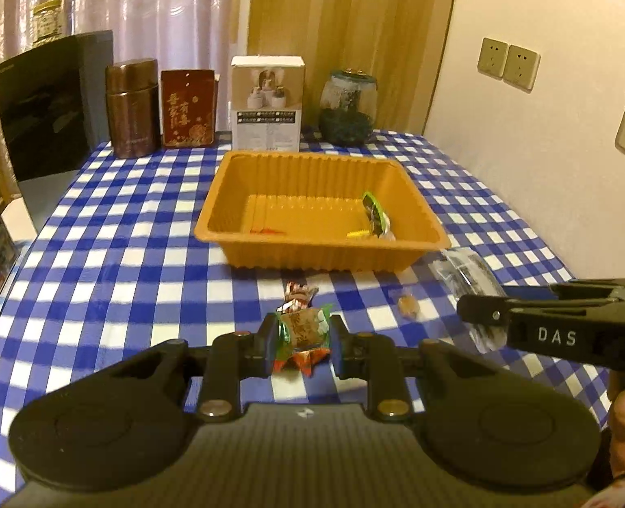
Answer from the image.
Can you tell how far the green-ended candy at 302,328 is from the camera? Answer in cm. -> I'd estimate 15.1 cm.
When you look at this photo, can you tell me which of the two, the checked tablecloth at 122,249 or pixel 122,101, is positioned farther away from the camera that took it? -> The more distant is pixel 122,101.
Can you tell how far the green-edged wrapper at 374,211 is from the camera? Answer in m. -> Depth: 0.407 m.
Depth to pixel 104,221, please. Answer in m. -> Depth: 0.363 m.
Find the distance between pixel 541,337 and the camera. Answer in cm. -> The depth is 10.8 cm.
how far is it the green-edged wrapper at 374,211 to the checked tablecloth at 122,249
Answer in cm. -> approx 33.7 cm
